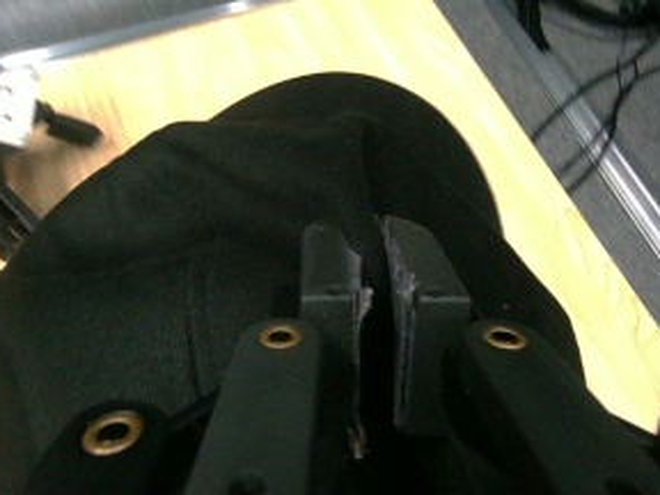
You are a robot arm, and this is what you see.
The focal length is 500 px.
**The surface at (95, 81) — depth? Report lengths in centimeters. Just the number.**
45.8

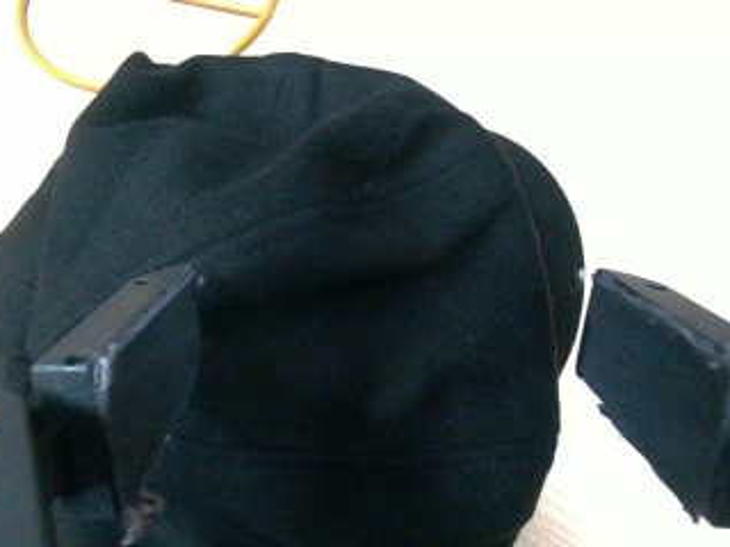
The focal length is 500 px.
**The surface at (322, 149) — depth? Report lengths in centimeters. Just the number.**
13.4

